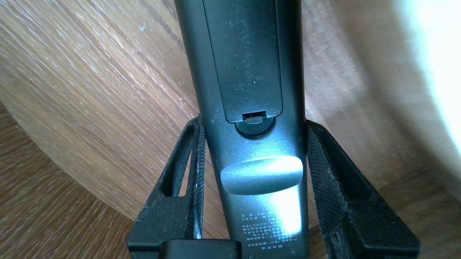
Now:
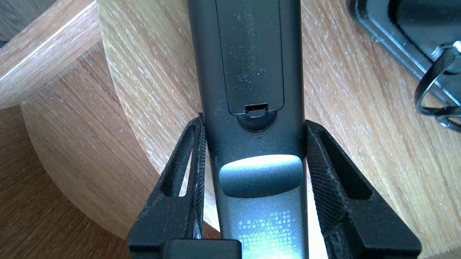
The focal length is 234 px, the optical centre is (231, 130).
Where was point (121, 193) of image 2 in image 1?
[151, 158]
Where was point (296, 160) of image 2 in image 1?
moved
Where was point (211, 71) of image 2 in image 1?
moved
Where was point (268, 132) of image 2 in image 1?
moved
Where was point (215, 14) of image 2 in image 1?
moved
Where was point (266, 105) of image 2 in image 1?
moved
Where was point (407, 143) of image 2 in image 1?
out of view
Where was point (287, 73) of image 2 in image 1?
moved
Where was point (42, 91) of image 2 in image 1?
out of view
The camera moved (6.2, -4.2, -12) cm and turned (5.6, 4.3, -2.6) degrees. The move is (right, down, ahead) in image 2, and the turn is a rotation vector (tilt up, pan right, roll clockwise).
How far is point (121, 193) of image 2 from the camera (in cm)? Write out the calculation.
Match in image 1: (151, 158)
Lens distortion: small
Without the rotation = (151, 158) rotated by (-5.6, -4.3, 2.6) degrees = (128, 178)
Shift in y = 178 - 193 = -15 px
Pixels from centre = 178 - 130 = 48 px
Depth = (focal length × move down - pixels from centre × move ahead) / shift = (234 × (-4.2) - 48 × (-12)) / (-15) = (-982.8 - (-576)) / (-15) = -406.8 / (-15) = 27.1 cm
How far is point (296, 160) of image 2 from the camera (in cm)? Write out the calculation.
Match in image 1: it moved, so can't triangulate
Estimated depth ≈ 10.5 cm
